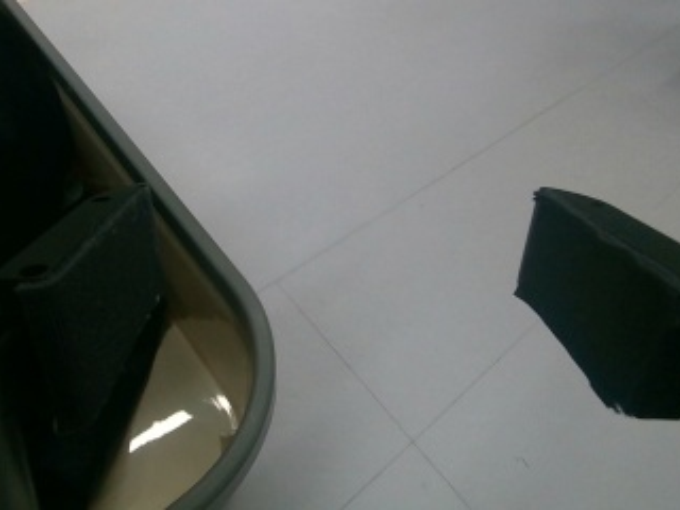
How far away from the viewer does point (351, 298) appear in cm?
21.9

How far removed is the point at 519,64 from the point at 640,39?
0.130m

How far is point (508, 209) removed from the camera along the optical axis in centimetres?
26.7

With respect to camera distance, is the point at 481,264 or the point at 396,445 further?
the point at 481,264

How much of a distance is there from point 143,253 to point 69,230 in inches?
0.66

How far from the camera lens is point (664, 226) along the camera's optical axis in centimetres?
27.8

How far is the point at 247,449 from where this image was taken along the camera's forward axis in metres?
0.100

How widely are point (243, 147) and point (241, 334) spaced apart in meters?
0.168

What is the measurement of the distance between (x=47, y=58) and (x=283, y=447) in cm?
16.8

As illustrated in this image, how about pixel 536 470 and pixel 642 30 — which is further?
pixel 642 30

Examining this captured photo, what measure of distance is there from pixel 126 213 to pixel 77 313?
0.88 inches

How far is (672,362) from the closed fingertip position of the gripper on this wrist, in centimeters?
6.3

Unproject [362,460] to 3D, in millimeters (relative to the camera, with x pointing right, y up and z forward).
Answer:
(8, -79, 178)

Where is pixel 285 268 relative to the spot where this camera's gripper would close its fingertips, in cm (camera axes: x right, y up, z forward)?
(-2.9, -0.5, 11.1)

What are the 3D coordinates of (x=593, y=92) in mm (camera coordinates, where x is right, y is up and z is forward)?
(184, 118, 346)

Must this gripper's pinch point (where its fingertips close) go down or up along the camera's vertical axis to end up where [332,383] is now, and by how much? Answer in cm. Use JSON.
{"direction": "down", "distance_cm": 5.2}

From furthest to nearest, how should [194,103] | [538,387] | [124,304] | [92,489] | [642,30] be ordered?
[642,30], [194,103], [538,387], [92,489], [124,304]

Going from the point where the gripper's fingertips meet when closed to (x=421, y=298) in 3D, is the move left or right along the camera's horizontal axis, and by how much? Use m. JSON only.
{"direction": "right", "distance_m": 0.036}

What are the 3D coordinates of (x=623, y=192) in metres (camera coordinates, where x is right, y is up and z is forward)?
(0.171, 0.038, 0.290)

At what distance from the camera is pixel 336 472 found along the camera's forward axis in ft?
0.573

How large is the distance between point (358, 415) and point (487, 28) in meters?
0.331

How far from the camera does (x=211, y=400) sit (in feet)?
0.594

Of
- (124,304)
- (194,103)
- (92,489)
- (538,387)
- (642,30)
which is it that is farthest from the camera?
(642,30)

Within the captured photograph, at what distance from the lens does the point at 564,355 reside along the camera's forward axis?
0.719ft

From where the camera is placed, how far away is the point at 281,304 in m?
0.212

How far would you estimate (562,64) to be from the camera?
36.1 centimetres

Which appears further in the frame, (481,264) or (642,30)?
(642,30)
